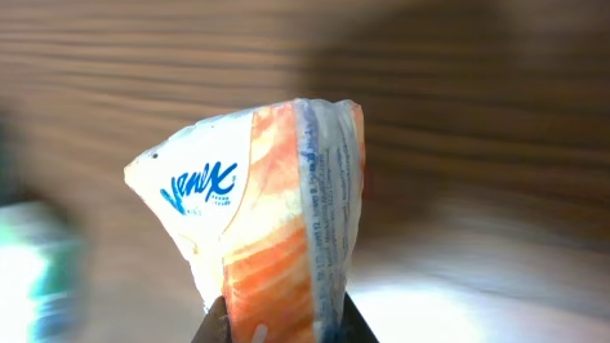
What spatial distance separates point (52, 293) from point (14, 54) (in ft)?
0.45

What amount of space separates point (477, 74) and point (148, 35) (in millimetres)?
128

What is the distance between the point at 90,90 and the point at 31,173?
0.253ft

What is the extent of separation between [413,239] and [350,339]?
6.2 cm

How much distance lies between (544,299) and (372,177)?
5.5 cm

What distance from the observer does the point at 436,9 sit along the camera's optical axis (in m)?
0.12

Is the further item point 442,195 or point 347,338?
point 442,195

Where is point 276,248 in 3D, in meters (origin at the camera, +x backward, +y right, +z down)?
(-0.074, -0.005, 0.014)

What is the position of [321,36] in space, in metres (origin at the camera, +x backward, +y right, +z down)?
(-0.134, 0.005, -0.043)

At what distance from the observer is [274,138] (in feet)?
0.25

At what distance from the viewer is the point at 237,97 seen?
0.15 m

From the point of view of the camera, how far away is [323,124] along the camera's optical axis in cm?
7.7

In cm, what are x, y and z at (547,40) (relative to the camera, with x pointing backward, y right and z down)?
(-10.6, 5.8, -3.2)

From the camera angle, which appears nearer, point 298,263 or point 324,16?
point 298,263

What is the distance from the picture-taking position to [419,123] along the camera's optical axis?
122mm

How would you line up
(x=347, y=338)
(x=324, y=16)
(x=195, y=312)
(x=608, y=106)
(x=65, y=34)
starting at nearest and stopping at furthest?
(x=347, y=338)
(x=608, y=106)
(x=324, y=16)
(x=195, y=312)
(x=65, y=34)

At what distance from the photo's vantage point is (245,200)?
0.07 m

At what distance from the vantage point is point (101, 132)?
0.19 m

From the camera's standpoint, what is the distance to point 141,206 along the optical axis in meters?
0.18

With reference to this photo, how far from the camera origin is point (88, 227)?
0.21 metres

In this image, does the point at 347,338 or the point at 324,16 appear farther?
the point at 324,16

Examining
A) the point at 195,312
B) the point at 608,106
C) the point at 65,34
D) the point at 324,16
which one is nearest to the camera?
the point at 608,106
